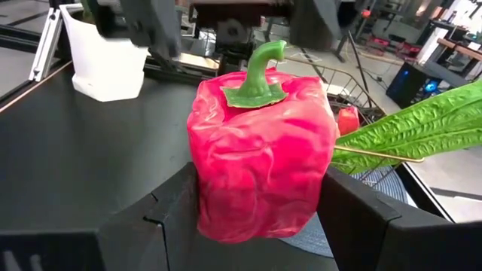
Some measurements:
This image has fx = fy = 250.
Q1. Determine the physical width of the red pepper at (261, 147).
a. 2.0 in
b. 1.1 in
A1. a

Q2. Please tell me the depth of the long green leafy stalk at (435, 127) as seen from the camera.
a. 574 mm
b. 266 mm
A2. b

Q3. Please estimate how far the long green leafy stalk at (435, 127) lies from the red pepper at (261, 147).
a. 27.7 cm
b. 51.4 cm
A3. a

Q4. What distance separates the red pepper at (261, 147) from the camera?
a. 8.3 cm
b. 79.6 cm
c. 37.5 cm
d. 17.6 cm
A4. a

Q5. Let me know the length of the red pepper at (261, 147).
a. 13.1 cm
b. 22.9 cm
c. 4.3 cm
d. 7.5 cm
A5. d

